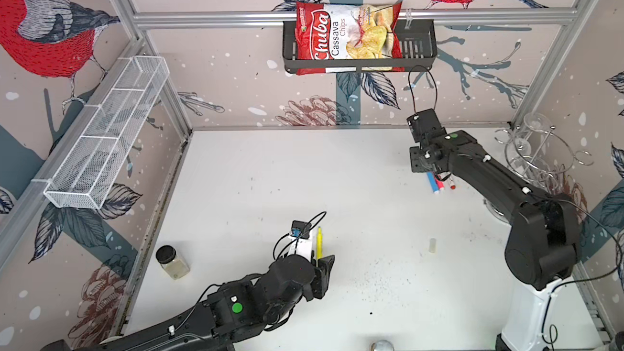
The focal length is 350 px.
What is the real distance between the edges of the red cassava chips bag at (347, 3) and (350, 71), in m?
0.17
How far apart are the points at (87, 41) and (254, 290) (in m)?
0.70
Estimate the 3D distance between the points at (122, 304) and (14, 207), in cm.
41.3
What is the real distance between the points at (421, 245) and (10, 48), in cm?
98.0
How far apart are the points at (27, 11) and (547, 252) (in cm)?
99.8
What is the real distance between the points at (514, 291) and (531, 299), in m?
0.04
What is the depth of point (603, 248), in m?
0.87
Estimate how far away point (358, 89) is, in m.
1.17
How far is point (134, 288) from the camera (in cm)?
92.8
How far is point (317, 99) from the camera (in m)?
1.20
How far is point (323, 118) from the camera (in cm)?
125.7
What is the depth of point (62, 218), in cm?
73.0
